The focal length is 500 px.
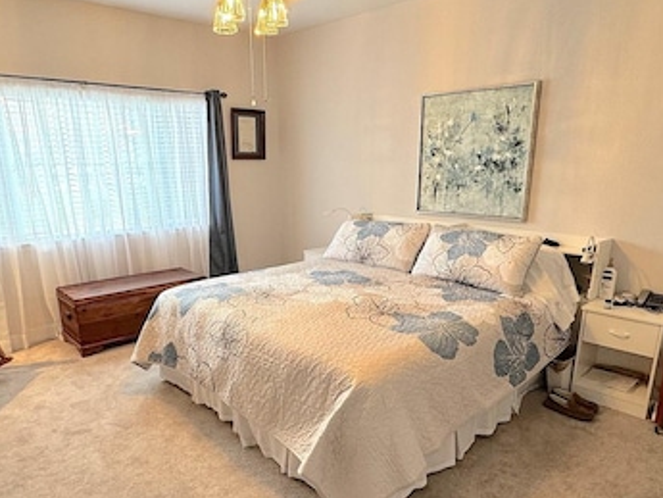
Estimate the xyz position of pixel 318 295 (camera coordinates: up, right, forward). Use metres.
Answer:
(-0.26, -0.08, 2.63)

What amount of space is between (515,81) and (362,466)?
8.58ft

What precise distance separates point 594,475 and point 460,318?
89 centimetres

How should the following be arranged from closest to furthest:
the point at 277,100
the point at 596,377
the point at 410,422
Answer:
1. the point at 410,422
2. the point at 596,377
3. the point at 277,100

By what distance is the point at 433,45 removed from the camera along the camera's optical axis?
3.66m

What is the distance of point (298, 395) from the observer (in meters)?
1.91

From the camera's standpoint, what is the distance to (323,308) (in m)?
2.38

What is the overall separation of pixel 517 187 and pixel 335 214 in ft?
5.59

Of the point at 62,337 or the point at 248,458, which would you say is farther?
the point at 62,337

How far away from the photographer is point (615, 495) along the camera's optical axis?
2.00 metres

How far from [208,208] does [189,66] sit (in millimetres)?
1157

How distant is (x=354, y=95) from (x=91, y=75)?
2000 mm

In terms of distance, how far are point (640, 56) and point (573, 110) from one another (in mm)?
394

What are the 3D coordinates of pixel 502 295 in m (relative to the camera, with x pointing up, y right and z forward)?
(-0.27, 0.92, 2.72)

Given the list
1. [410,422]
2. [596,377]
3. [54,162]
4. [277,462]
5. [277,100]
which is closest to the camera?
[410,422]

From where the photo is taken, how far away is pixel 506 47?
3.30 metres

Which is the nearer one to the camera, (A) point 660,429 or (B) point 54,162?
(A) point 660,429

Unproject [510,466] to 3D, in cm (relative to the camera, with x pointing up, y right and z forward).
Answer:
(-100, 81, 219)

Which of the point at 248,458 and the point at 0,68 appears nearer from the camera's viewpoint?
the point at 248,458

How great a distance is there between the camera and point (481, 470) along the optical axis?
2.16m

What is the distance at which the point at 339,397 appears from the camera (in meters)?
1.76

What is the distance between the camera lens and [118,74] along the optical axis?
384 centimetres

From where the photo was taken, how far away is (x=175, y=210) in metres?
4.25
